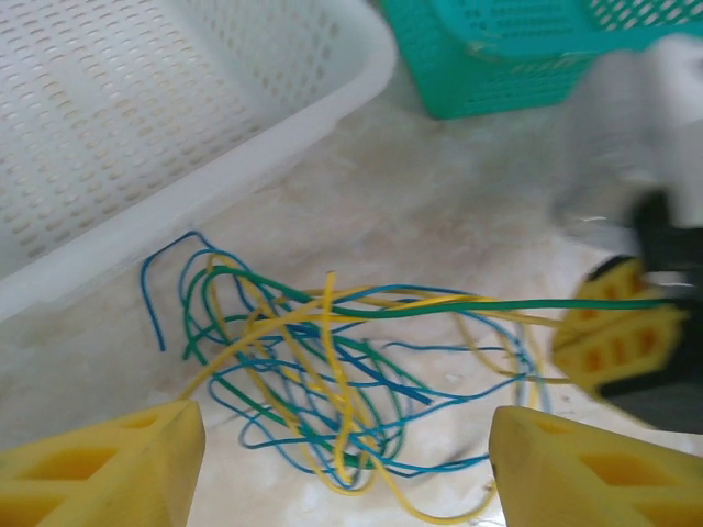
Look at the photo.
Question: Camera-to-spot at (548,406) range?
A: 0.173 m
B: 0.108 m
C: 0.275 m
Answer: C

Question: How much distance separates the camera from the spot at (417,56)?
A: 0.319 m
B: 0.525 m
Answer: A

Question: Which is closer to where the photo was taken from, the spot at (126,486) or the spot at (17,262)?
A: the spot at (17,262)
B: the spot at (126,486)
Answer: B

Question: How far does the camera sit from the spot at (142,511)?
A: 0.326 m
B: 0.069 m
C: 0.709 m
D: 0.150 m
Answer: B

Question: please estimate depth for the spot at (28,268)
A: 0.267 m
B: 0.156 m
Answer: B

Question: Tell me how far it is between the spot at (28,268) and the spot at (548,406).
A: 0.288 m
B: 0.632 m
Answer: A

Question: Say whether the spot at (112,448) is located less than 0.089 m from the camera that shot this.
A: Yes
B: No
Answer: A

